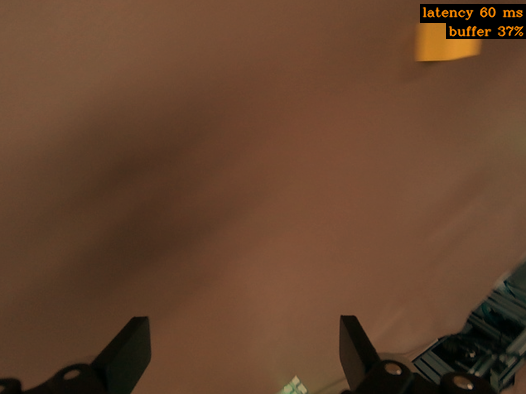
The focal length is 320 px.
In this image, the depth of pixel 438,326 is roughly 0.728 meters.
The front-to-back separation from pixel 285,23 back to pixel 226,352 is 0.108 meters.
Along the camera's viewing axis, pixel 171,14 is 0.299 meters out.
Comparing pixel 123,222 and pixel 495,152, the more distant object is pixel 495,152.
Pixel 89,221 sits 0.322 meters from the camera.
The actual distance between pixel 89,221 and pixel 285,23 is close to 0.293 meters.
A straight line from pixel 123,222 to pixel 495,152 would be 0.660 meters long.
